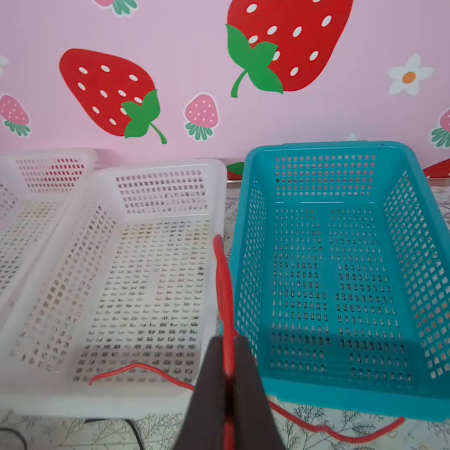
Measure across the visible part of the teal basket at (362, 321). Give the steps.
Real span ≈ 35.1 cm
Opposite edges: (373, 142), (373, 413)
Span in pixels = 413 - 142 = 271 px
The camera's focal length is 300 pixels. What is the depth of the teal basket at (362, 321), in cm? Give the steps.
Depth = focal length × real span / span in pixels = 300 × 35.1 / 271 = 38.9 cm
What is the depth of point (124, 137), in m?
0.620
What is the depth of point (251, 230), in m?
0.439
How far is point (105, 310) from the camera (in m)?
0.466
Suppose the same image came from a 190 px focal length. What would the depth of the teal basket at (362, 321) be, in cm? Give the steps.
Depth = focal length × real span / span in pixels = 190 × 35.1 / 271 = 24.6 cm
